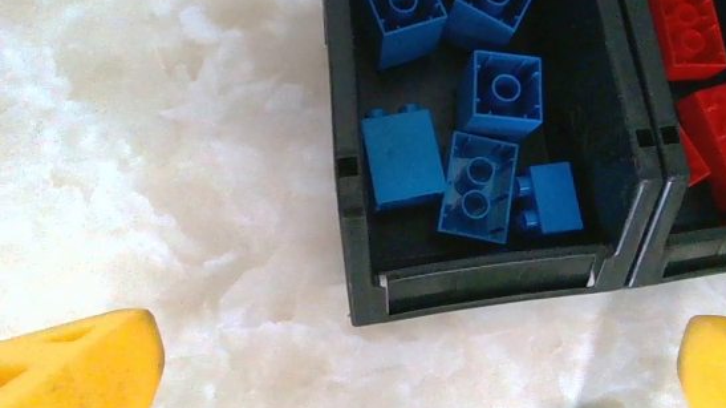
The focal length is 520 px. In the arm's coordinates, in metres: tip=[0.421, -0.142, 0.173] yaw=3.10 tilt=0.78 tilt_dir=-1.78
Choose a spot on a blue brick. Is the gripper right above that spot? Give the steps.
Blue brick: pixel (482, 164)
Spot straight below the gripper: (368, 326)
Gap right in the image ≈ 0.052 m
Gap up in the image ≈ 0.073 m
Image right, in the arm's axes = (cos(yaw), sin(yaw)) = (cos(3.10), sin(3.10)) = (-0.999, 0.042)
Image up, in the arm's axes = (-sin(yaw), cos(yaw)) = (-0.042, -0.999)
Move = gap right × image right + gap up × image up = 0.052 × (-0.999, 0.042) + 0.073 × (-0.042, -0.999) = (-0.055, -0.071) m
Goal = tip + move = (0.421, -0.142) + (-0.055, -0.071) = (0.366, -0.213) m
Distance to move = √((-0.055)² + (-0.071)²) = 0.090 m
Lined up (within 0.02 m)? 0.090 ≥ 0.02, so no
